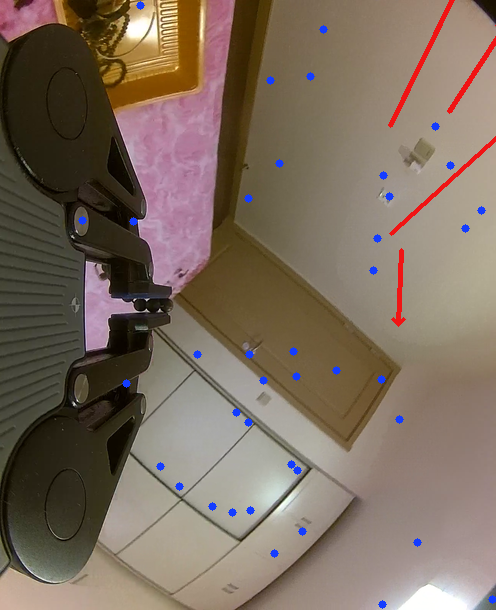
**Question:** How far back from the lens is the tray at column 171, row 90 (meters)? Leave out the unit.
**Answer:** 0.40

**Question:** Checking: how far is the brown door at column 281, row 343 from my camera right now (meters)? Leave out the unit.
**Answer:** 2.34

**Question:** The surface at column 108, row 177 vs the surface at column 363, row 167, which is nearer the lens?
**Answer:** surface at column 108, row 177

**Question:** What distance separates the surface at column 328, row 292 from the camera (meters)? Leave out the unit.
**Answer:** 2.39

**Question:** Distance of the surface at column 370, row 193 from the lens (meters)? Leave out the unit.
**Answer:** 1.40

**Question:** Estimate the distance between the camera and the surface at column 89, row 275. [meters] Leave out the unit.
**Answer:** 0.77

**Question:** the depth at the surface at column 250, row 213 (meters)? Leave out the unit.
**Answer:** 2.38

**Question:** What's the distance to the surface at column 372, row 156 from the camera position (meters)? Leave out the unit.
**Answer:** 1.22

